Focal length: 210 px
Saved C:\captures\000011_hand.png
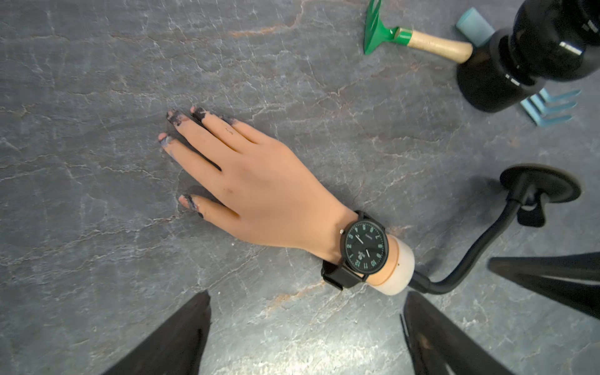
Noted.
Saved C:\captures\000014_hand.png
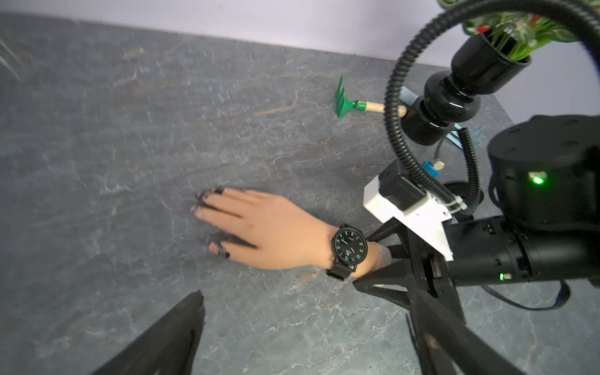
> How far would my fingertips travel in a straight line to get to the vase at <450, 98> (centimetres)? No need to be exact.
42 cm
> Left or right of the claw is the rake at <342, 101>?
Right
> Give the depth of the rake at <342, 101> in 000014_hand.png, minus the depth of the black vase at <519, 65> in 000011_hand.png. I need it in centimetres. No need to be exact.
16 cm
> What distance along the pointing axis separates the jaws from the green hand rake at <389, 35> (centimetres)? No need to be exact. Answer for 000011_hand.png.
27 cm
